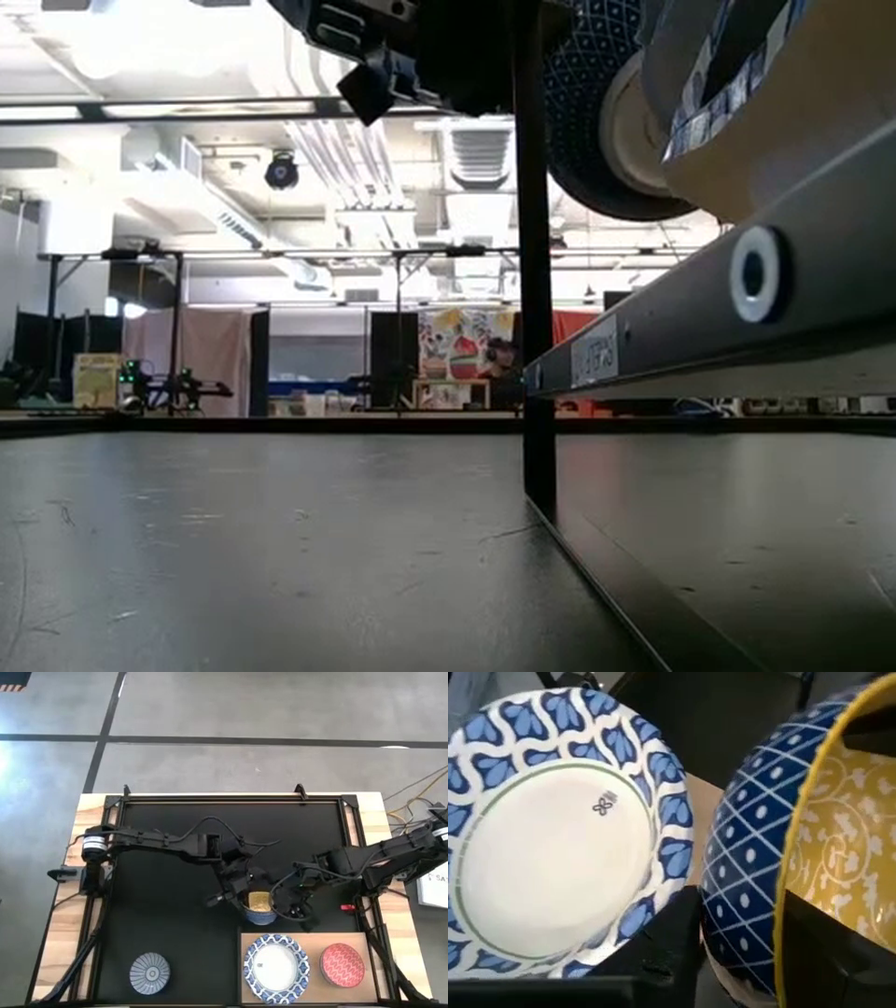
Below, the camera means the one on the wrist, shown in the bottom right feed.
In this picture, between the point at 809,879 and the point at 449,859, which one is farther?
the point at 449,859

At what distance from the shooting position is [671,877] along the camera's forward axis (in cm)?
17.6

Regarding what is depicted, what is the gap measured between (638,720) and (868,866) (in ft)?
0.474

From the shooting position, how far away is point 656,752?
20.2cm

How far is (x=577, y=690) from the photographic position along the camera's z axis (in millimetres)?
224

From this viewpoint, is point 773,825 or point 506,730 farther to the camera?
point 506,730

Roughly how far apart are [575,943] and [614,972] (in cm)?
15.6

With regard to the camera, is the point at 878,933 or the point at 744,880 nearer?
the point at 744,880

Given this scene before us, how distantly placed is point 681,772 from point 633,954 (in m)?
0.149

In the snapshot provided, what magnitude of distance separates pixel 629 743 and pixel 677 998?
6.92 inches

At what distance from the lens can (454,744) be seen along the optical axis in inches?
9.22

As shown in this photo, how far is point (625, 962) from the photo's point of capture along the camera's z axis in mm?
63

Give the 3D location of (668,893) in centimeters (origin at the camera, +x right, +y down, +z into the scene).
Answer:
(-0.1, 2.6, 17.5)

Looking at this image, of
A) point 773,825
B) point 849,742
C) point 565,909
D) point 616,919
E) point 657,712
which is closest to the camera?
point 773,825

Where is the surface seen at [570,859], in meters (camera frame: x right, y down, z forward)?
(-0.063, 0.012, 0.237)

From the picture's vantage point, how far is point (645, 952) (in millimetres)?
67

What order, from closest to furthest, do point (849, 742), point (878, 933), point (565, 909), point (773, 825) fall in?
point (773, 825)
point (849, 742)
point (878, 933)
point (565, 909)

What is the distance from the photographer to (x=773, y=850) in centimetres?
7.3

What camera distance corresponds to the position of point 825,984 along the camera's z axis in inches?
2.51

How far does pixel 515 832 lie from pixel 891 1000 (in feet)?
0.805

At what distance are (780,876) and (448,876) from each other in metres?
0.230

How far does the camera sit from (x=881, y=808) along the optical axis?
0.133m

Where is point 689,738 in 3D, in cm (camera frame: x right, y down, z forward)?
(1.8, -9.7, 34.8)
